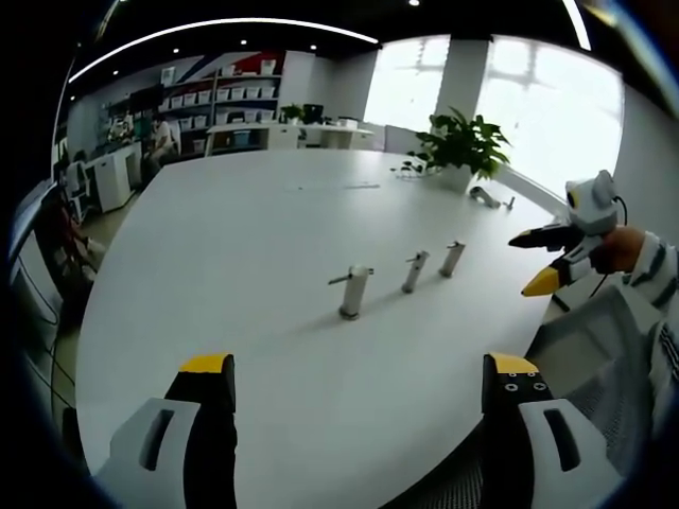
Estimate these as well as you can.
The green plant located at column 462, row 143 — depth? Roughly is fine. about 75 cm
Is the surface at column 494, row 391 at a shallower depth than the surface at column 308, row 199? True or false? true
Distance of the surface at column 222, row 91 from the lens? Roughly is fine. about 319 cm
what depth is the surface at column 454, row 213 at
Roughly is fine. about 61 cm
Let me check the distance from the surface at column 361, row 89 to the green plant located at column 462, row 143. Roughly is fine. about 427 cm
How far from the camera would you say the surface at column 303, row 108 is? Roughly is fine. about 306 cm
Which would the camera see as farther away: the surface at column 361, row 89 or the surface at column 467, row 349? the surface at column 361, row 89
